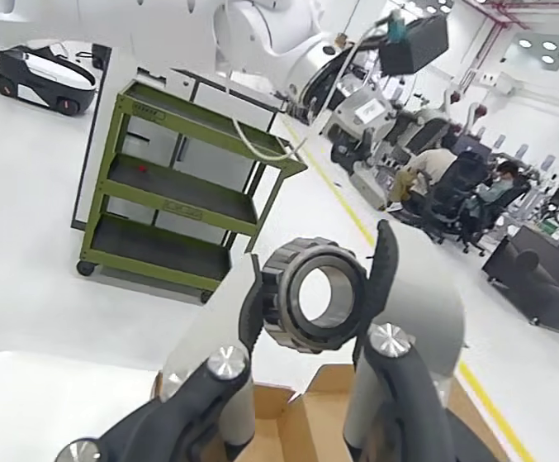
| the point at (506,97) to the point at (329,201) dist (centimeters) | 480.9 |
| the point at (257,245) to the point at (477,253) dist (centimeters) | 286.8 |
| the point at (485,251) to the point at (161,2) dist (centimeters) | 449.7 |
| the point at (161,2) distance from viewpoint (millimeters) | 399 |
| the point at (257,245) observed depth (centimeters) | 233.0 |
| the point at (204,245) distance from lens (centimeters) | 190.5 |
